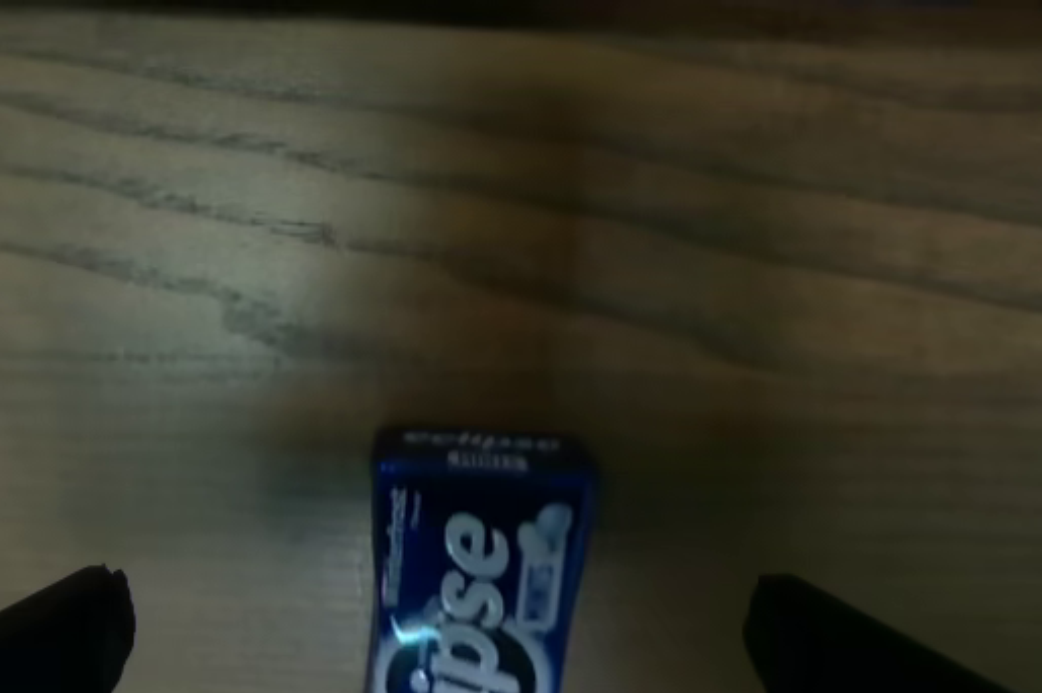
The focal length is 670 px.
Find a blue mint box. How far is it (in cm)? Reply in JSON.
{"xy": [483, 495], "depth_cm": 10.8}
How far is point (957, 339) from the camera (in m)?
0.130
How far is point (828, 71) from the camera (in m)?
0.121
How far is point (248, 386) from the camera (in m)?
0.131
